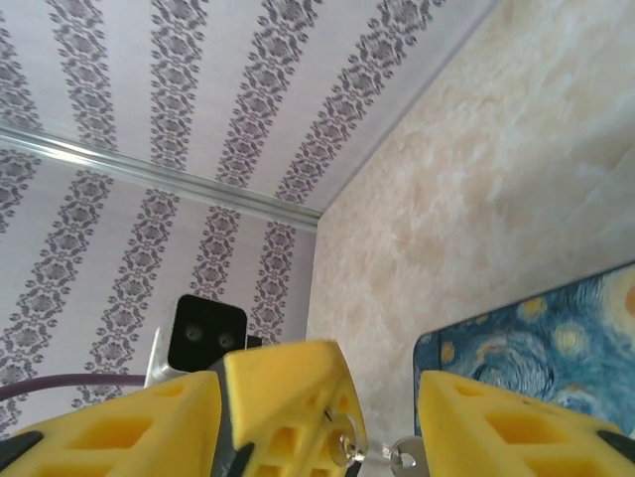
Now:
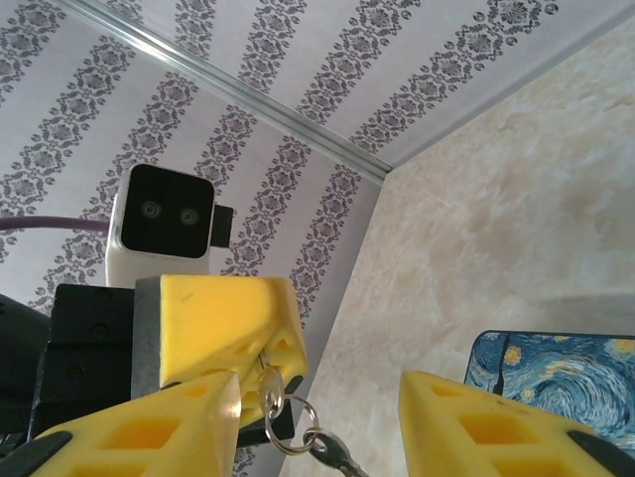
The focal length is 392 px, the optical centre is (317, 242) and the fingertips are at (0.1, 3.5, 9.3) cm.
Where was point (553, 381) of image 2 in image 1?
[485, 364]
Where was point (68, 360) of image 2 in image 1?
out of view
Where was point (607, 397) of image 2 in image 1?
[532, 363]
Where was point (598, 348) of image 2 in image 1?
[512, 317]
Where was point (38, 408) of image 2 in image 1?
out of view
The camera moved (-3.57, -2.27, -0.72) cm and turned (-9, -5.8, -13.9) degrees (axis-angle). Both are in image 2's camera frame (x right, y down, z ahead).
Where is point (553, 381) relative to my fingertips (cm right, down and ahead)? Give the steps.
Match in image 1: (485, 364)
Lens distortion: small
Corrected for the turn = (485, 364) rotated by (9, 5.8, 13.9) degrees = (498, 345)
Shift in x = 498 - 553 = -55 px
Pixels from centre = 498 - 317 = 181 px
Depth = (focal length · move right - pixels from centre · move ahead) / shift = (392 · (-3.57) - 181 · (-0.72)) / (-55) = (-1399.44 - (-130.32)) / (-55) = -1269.12 / (-55) = 23.1 cm
Right of the camera ≈ 14.1 cm
Down from the camera ≈ 8.3 cm
From the fingertips = (right, down, depth) - fingertips = (14.1, 8.3, 23.1) - (0.1, 3.5, 9.3) = (14.0, 4.8, 13.8) cm
Is that point where the fingertips would close? no
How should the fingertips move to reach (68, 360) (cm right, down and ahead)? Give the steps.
Match in image 1: out of view, so can't triangulate
Depth by eye ≈ 14.5 cm
Right of the camera = (x - centre x) · depth / focal length = (68 - 317) · 14.5 / 392 = -9.2 cm
Down from the camera = (y - centre y) · depth / focal length = (360 - 242) · 14.5 / 392 = 4.4 cm
From the fingertips = (right, down, depth) - fingertips = (-9.2, 4.4, 14.5) - (0.1, 3.5, 9.3) = (-9.3, 0.9, 5.2) cm
Is that point where the fingertips would close? no
